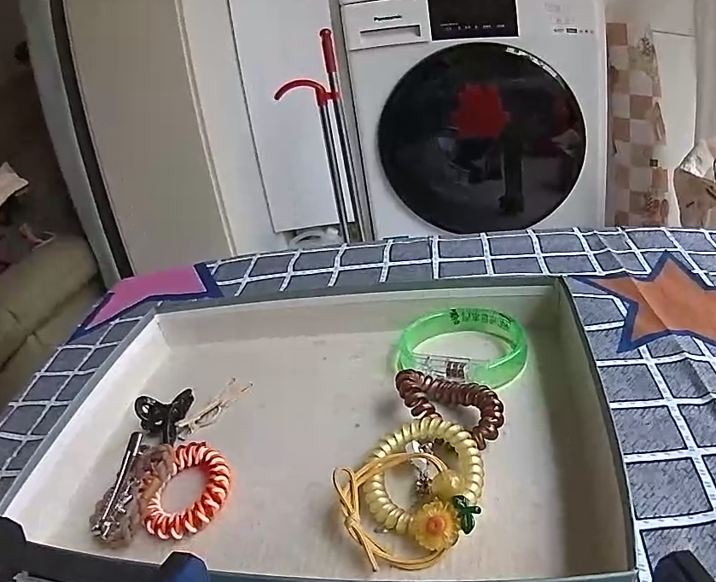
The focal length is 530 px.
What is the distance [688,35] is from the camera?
1.128 m

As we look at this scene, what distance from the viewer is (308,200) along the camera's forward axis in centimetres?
136.8

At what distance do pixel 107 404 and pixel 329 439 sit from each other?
0.523 feet

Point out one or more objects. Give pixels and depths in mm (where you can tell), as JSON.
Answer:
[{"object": "brown spiral tie", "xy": [450, 399]}, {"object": "green bangle", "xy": [463, 348]}, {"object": "orange spiral tie", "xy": [186, 489]}, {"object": "sunflower charm", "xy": [422, 482], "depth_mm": 218}]

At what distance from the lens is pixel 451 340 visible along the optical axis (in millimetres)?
323

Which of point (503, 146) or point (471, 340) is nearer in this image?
point (471, 340)

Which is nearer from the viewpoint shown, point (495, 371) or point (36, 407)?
point (495, 371)

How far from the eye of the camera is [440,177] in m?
1.259

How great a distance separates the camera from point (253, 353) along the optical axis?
13.78 inches

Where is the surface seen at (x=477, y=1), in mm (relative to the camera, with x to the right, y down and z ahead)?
(241, -682, 1058)

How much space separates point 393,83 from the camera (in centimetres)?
117.5

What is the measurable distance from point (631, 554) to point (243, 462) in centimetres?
19.0

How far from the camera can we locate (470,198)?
1271 millimetres

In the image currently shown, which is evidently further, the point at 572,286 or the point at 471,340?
the point at 572,286

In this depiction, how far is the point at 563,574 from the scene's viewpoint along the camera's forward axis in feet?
0.545

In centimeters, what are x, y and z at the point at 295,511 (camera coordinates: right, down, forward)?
(-3.0, 9.7, 22.1)

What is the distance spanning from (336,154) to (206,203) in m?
0.283

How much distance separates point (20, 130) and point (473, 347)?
4.522 ft
